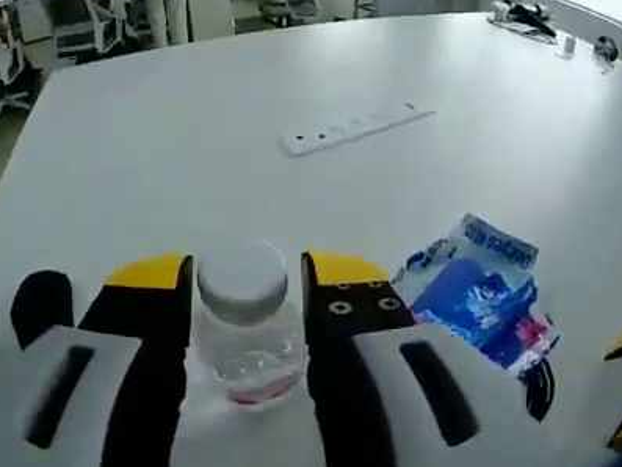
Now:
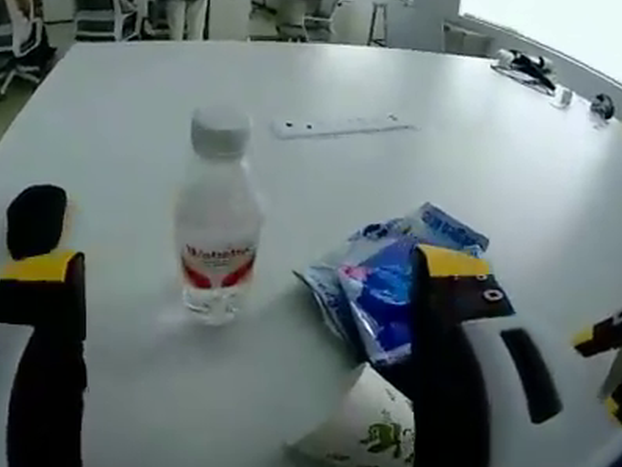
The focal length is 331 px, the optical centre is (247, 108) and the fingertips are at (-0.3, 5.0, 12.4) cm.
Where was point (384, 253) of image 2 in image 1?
[433, 288]
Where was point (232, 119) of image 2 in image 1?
[252, 283]
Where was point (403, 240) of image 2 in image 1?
[450, 265]
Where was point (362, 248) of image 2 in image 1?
[411, 284]
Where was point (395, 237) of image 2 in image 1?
[443, 263]
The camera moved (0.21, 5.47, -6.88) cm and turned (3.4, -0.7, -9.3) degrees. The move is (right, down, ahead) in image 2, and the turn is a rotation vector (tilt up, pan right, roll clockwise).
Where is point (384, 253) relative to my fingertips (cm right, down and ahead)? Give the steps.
Match in image 1: (433, 288)
Lens distortion: too large to triangulate
Estimated depth ≈ 28.7 cm
Right of the camera ≈ 13.7 cm
Down from the camera ≈ 14.4 cm
From the fingertips = (right, down, depth) − fingertips = (13.7, 14.4, 28.7) − (-0.3, 5.0, 12.4) = (14.0, 9.4, 16.3) cm
Would closing now pinch that exact spot? no
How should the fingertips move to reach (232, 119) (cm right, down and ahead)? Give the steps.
Match in image 1: (252, 283)
Lens distortion: large, but it mostly cancels out here
Corrected for the turn = (252, 283) rotated by (-3.4, 0.7, 9.3) degrees = (225, 308)
Disparity in y = 308 − 119 = 189 px
Pixels from centre = 308 − 108 = 200 px
Depth = (focal length × move down − pixels from centre × move ahead) / disparity = (331 × 5.47 − 200 × (-6.88)) / 189 = (1810.57 − (-1376)) / 189 = 3186.57 / 189 = 16.9 cm
Right of the camera = (x − centre x) × depth / focal length = (232 − 247) × 16.9 / 331 = -0.8 cm
Down from the camera = (y − centre y) × depth / focal length = (119 − 108) × 16.9 / 331 = 0.6 cm
From the fingertips = (right, down, depth) − fingertips = (-0.8, 0.6, 16.9) − (-0.3, 5.0, 12.4) = (-0.5, -4.4, 4.5) cm
Would closing now pinch that exact spot? no
